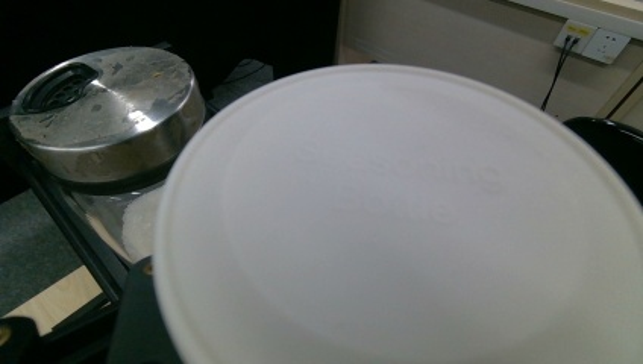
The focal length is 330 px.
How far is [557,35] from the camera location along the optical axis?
4.798 ft

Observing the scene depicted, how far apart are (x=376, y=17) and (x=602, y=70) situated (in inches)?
44.47

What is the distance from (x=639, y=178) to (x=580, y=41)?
1.03m

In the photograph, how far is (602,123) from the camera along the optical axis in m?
0.75

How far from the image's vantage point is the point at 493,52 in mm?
1652

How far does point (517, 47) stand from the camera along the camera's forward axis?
158.0 centimetres

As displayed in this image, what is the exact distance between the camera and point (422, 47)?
6.071 feet

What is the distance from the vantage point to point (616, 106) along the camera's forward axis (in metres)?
1.48

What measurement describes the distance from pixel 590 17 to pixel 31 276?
7.746 ft

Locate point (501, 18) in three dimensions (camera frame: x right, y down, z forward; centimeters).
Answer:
(85.3, -77.1, 154.8)

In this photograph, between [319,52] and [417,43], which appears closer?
[319,52]

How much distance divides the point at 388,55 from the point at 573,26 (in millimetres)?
905

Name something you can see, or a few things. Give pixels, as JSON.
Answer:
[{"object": "white lid", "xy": [402, 220]}]

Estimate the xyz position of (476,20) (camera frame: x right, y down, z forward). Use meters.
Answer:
(0.768, -0.794, 1.611)

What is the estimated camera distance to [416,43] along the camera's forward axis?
1.86m

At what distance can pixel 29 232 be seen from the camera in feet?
4.08

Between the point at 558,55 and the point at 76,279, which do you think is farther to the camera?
the point at 558,55

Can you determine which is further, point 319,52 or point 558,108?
point 558,108
